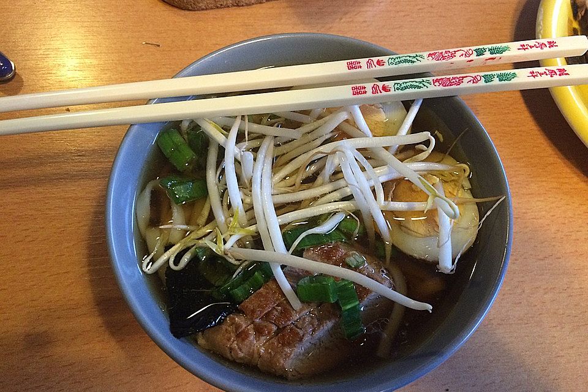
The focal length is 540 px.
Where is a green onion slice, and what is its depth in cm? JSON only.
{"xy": [184, 188], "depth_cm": 25.2}
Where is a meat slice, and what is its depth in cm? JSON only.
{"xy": [293, 327], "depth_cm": 23.2}
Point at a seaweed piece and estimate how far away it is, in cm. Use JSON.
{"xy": [193, 301], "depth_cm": 23.7}
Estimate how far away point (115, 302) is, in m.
0.25
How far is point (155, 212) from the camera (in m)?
0.26
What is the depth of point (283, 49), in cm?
24.8
